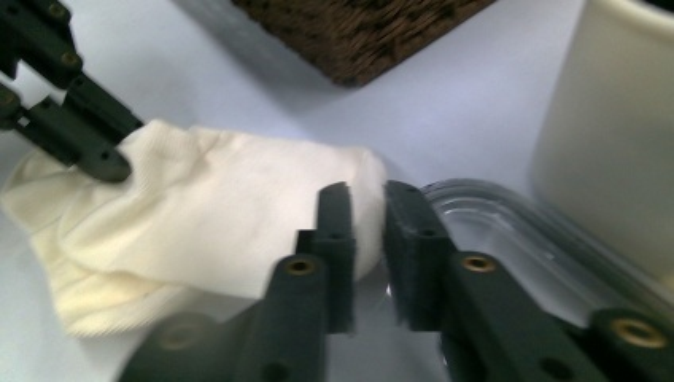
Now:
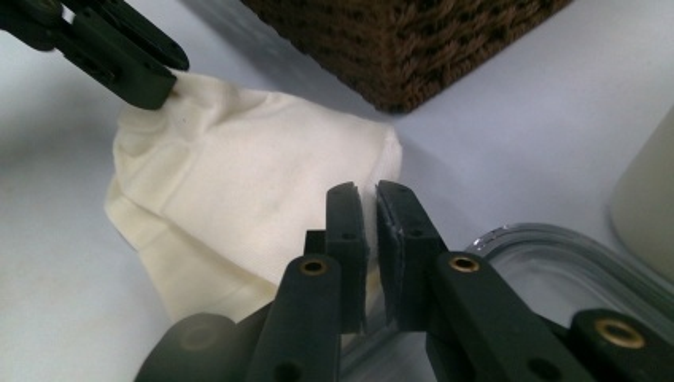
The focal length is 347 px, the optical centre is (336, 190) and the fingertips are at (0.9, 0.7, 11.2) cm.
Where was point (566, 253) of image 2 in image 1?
[491, 205]
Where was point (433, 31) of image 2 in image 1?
[378, 6]
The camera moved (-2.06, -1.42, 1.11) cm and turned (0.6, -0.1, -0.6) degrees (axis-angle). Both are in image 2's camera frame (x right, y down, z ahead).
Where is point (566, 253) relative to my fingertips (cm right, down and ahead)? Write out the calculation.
Same point in image 1: (491, 205)
Lens distortion: small
Corrected for the turn = (491, 205) rotated by (-0.6, 0.1, 0.6) degrees = (492, 210)
Parallax in x = 492 - 566 = -74 px
Pixels from centre = 492 - 336 = 156 px
Depth = (focal length × move right - pixels from centre × move ahead) / parallax = (347 × (-2.06) - 156 × 1.11) / (-74) = (-714.82 - 173.16) / (-74) = -887.98 / (-74) = 12.0 cm
Right of the camera = (x - centre x) × depth / focal length = (566 - 336) × 12.0 / 347 = 8.0 cm
Down from the camera = (y - centre y) × depth / focal length = (253 - 190) × 12.0 / 347 = 2.2 cm
Offset = (right, down, depth) - fingertips = (8.0, 2.2, 12.0) - (0.9, 0.7, 11.2) = (7.1, 1.5, 0.8) cm
Would the fingertips close on that exact spot? no
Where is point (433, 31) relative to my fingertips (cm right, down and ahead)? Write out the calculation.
Same point in image 1: (378, 6)
Lens distortion: small
Corrected for the turn = (378, 6) rotated by (-0.6, 0.1, 0.6) degrees = (380, 11)
Parallax in x = 380 - 433 = -53 px
Pixels from centre = 380 - 336 = 44 px
Depth = (focal length × move right - pixels from centre × move ahead) / parallax = (347 × (-2.06) - 44 × 1.11) / (-53) = (-714.82 - 48.84) / (-53) = -763.66 / (-53) = 14.4 cm
Right of the camera = (x - centre x) × depth / focal length = (433 - 336) × 14.4 / 347 = 4.0 cm
Down from the camera = (y - centre y) × depth / focal length = (31 - 190) × 14.4 / 347 = -6.6 cm
Offset = (right, down, depth) - fingertips = (4.0, -6.6, 14.4) - (0.9, 0.7, 11.2) = (3.1, -7.3, 3.2) cm
Would the fingertips close on that exact spot? no
